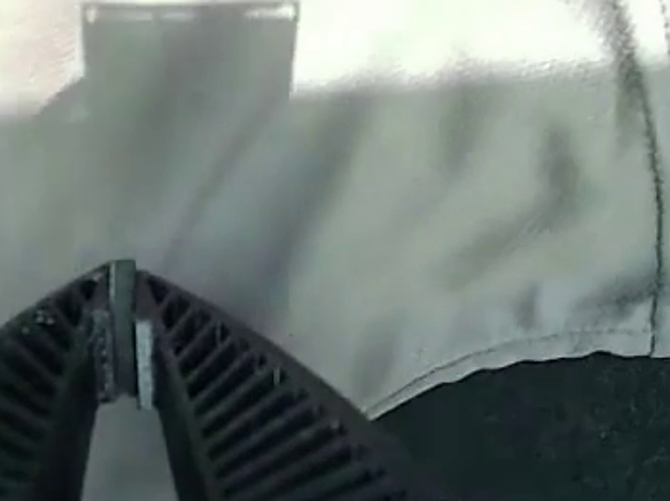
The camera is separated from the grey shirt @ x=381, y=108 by 16 centimetres.
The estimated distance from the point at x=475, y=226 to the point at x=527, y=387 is 6 centimetres.
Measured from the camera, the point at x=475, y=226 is 17 centimetres away.
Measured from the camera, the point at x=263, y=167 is 16 centimetres away.
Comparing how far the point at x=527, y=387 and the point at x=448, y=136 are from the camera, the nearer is the point at x=448, y=136.
